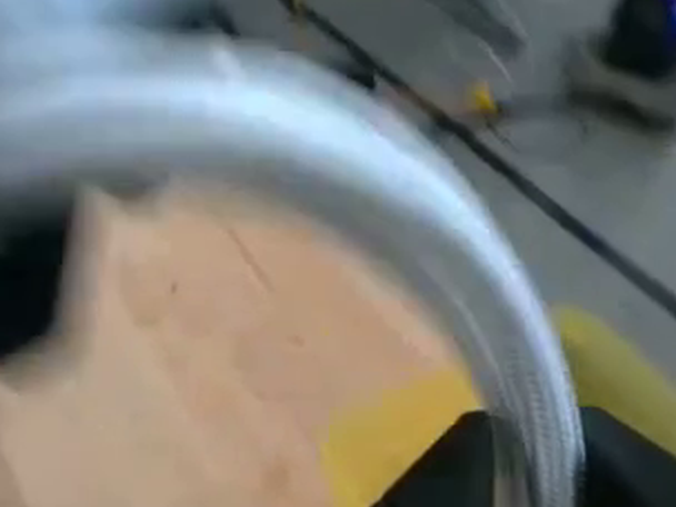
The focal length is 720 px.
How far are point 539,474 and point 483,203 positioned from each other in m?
2.043

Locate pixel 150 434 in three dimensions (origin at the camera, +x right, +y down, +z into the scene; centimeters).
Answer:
(-10.3, 10.2, 41.4)

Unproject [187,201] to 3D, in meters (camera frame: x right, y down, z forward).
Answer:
(-0.111, -0.039, 0.580)

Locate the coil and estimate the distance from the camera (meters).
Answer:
[525, 443], 0.089 meters

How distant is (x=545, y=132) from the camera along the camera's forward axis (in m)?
2.425

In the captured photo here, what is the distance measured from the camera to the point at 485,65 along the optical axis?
2771mm

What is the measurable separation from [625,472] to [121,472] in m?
0.364

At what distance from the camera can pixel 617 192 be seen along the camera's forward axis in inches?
85.72

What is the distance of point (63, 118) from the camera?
87 millimetres

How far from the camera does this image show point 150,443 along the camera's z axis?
0.409 metres

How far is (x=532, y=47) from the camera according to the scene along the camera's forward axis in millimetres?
2862

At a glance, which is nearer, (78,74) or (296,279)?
(78,74)

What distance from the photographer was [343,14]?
3.038 meters

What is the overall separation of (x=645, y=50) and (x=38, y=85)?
265.5 centimetres

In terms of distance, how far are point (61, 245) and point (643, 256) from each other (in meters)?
2.033

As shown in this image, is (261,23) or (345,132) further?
(261,23)

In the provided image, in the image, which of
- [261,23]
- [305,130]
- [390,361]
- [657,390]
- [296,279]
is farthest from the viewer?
[261,23]

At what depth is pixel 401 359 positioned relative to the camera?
463 millimetres
